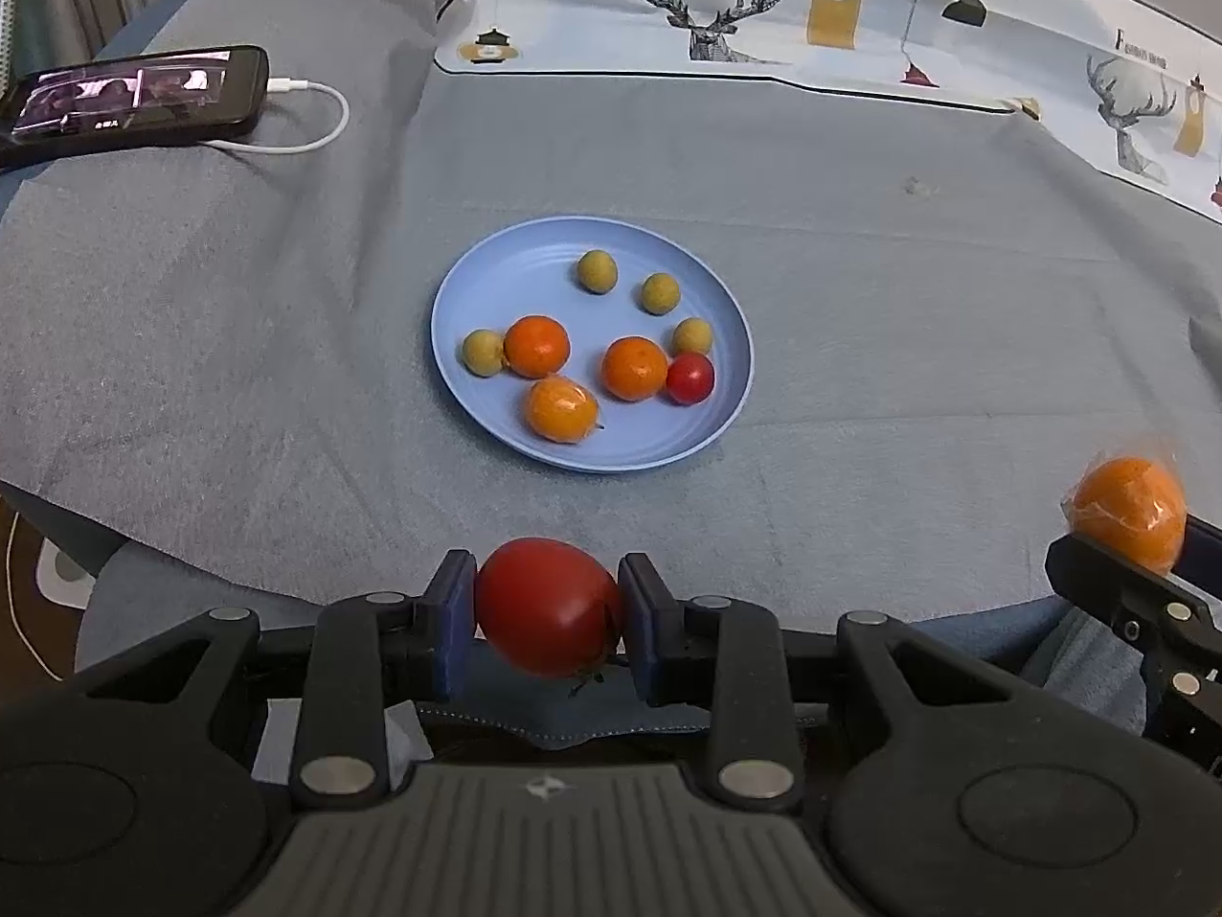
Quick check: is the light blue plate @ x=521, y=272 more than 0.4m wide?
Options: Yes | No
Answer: No
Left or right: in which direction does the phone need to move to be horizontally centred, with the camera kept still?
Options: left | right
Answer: right
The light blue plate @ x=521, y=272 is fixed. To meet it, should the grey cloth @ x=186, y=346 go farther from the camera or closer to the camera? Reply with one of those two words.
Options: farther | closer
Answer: farther
